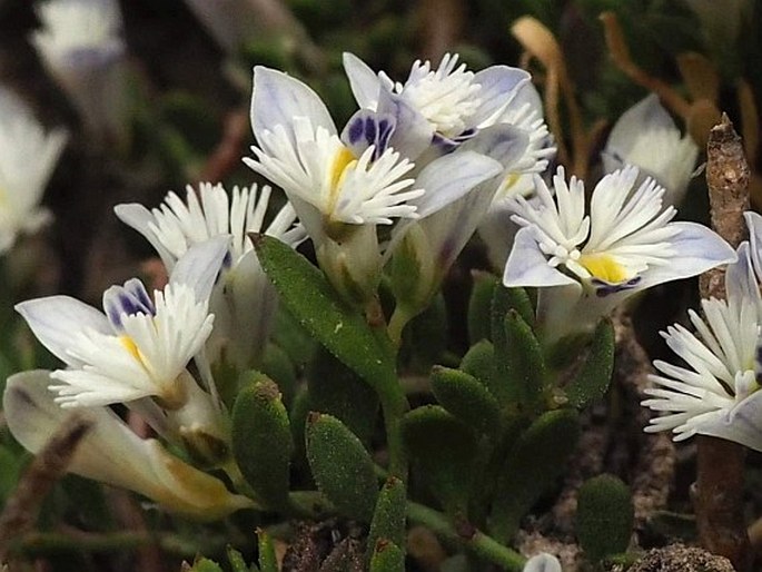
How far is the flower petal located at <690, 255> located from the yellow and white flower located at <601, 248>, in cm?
0.6 cm
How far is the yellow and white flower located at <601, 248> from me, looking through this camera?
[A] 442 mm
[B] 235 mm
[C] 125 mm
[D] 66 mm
[C] 125 mm
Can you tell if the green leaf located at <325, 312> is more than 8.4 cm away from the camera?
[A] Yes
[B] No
[A] Yes
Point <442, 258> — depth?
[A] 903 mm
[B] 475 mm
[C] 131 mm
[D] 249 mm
[C] 131 mm
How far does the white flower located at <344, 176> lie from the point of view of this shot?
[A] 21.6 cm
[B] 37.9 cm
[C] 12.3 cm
[C] 12.3 cm
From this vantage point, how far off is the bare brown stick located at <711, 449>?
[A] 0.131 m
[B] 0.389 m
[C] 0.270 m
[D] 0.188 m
[A] 0.131 m
